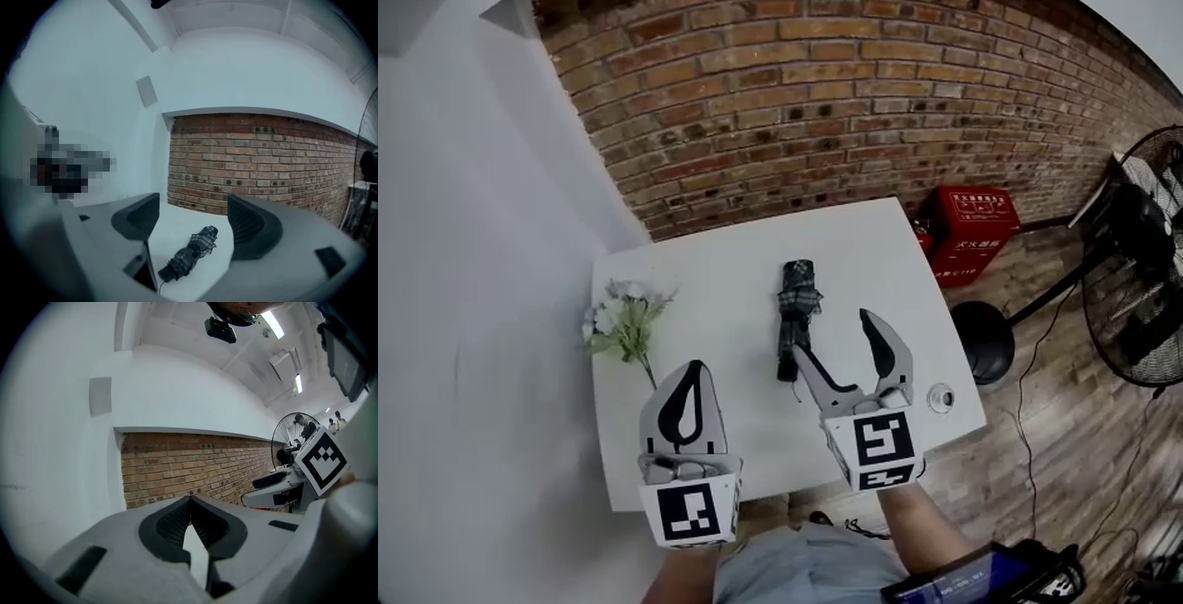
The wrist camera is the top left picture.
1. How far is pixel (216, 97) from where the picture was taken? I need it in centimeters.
56.2
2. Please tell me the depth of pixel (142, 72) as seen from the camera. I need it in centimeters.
52.7
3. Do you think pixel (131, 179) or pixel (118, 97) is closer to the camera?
pixel (118, 97)
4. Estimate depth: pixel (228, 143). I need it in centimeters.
65.5
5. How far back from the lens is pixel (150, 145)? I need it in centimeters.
61.1
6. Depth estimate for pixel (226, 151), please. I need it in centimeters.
65.4
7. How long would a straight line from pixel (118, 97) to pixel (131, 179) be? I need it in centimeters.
60.2
